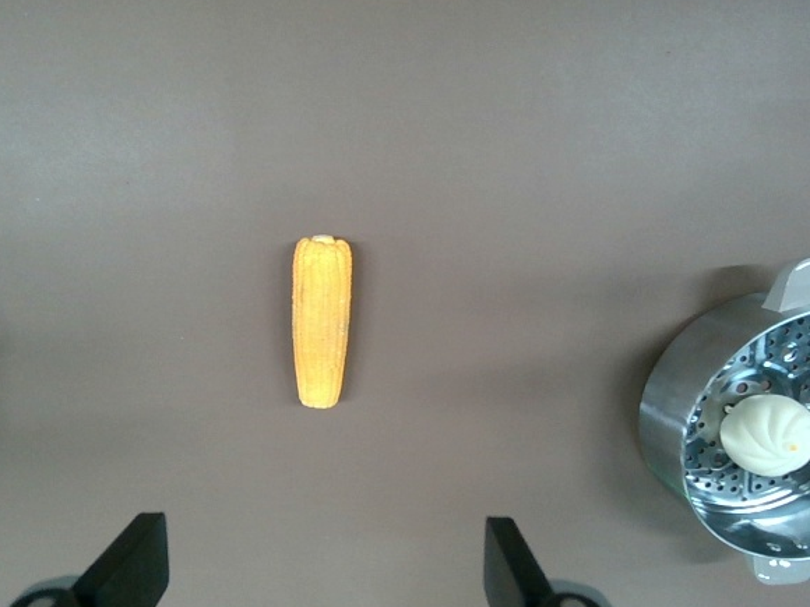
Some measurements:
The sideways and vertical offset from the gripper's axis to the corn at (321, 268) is 1 inch to the left and 3 inches up.
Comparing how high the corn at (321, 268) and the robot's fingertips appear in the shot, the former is higher.
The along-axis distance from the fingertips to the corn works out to 12 inches.
